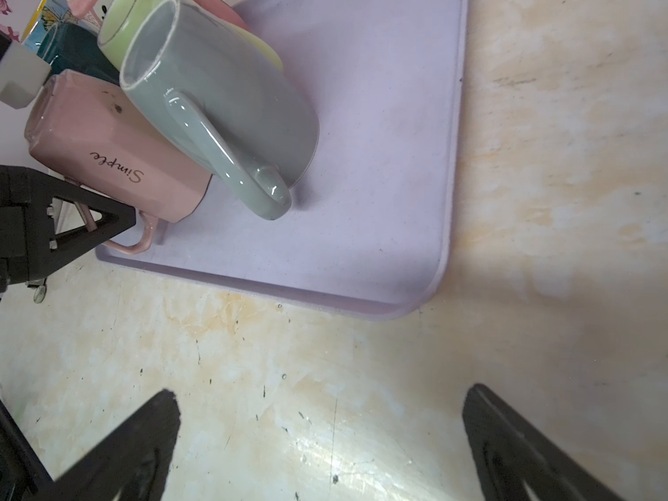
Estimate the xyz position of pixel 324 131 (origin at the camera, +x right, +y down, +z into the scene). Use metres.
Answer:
(-0.007, -0.080, 0.211)

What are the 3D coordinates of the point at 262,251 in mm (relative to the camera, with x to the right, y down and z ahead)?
(-52, 0, 214)

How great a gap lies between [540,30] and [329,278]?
0.557ft

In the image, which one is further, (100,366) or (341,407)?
(100,366)

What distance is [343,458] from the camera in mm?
157

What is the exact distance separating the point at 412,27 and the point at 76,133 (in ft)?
0.78

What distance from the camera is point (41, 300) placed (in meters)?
0.41

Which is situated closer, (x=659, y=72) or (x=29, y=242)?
(x=659, y=72)

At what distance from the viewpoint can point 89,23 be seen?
0.22m

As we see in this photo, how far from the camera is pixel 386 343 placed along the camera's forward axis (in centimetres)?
16.0

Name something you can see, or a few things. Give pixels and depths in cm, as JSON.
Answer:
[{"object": "purple tray", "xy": [367, 165], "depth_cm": 18.6}, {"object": "pink mug", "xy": [115, 165], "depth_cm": 21.1}]

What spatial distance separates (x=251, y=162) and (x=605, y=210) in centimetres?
17.5

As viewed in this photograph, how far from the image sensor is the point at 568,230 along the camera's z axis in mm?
133

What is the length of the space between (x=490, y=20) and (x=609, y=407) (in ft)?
0.61

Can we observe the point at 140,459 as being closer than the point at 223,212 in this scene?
Yes

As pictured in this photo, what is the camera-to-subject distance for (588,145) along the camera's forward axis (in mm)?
136

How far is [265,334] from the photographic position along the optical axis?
0.20 meters

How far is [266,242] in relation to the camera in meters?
0.21
